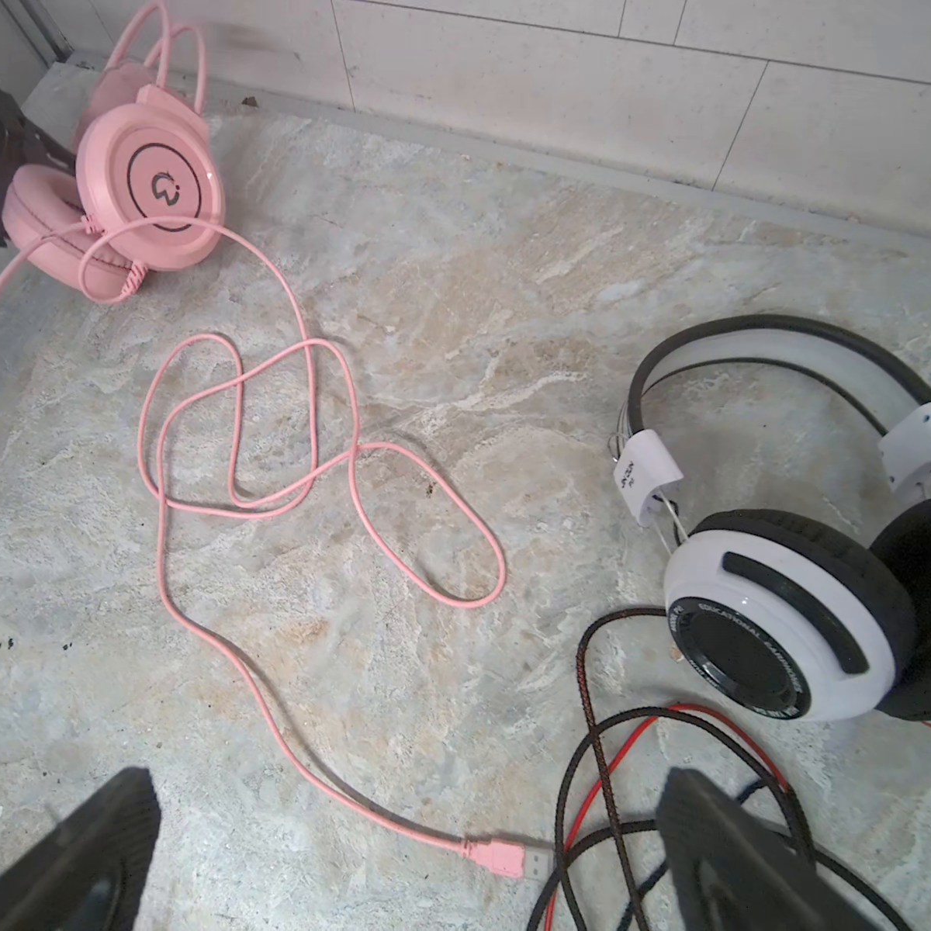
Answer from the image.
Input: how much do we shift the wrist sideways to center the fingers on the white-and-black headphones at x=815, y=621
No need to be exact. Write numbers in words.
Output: Right: seventeen centimetres.
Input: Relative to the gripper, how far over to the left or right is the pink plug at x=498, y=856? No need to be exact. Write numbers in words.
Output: Right: six centimetres.
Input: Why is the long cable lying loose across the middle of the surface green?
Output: It isn't green; the long cable across the middle is pink.
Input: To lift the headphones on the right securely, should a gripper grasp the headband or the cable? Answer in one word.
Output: Headband
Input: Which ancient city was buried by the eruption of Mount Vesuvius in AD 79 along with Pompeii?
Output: Herculaneum was also buried by that eruption.
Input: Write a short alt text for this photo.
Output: Two pairs of headphones, one pink and one white and black, lie with their cables on a marbled grey surface.
